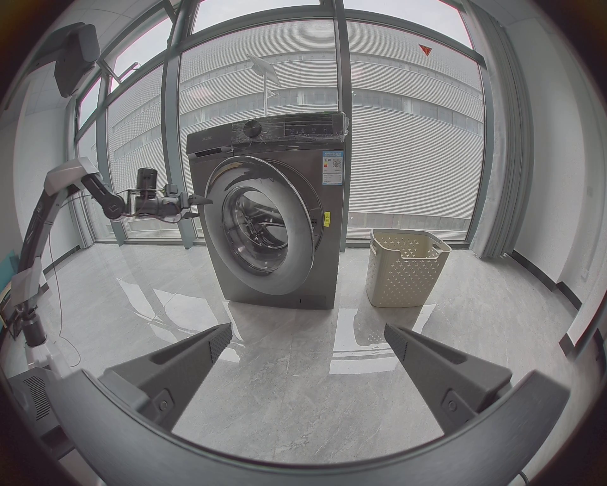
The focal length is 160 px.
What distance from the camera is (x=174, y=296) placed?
0.837 meters

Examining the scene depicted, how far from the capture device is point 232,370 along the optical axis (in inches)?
19.55

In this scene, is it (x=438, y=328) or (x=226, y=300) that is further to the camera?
(x=226, y=300)

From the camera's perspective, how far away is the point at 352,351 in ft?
1.885

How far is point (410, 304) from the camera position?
0.736m

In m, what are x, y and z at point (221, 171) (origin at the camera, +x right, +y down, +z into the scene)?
(-0.289, -0.250, 0.513)

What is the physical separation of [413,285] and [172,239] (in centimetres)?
218.1

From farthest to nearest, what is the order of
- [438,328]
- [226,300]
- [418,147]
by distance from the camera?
[418,147], [226,300], [438,328]

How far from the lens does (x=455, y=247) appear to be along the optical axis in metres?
1.307

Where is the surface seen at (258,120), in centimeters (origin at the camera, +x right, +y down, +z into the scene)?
(-14.6, -39.0, 43.8)

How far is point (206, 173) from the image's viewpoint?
533 millimetres

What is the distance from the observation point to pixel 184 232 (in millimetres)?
1368

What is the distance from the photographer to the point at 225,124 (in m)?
0.452

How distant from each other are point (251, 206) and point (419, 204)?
1.344m

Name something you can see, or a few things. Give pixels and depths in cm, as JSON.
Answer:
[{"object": "grey marble-patterned floor", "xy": [297, 379], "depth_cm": 48.1}]

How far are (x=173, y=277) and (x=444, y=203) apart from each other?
7.624 feet

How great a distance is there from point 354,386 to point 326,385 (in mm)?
98
